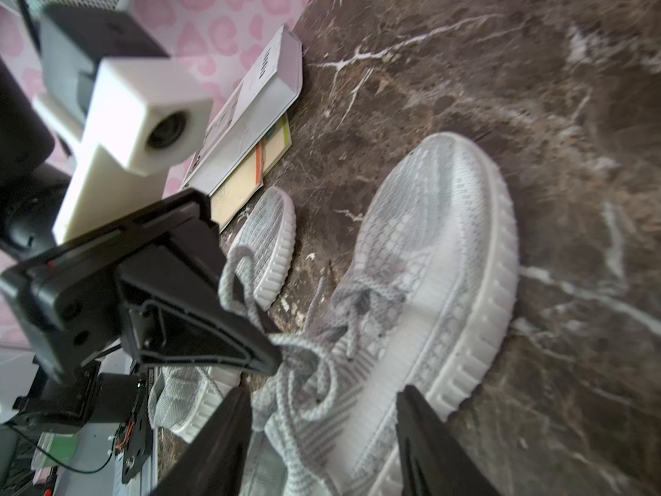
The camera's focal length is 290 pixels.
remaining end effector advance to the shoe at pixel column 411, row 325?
1.8 inches.
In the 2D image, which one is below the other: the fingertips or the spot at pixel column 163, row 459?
The spot at pixel column 163, row 459.
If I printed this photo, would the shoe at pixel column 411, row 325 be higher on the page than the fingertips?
Yes.
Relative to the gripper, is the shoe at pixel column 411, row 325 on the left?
No.
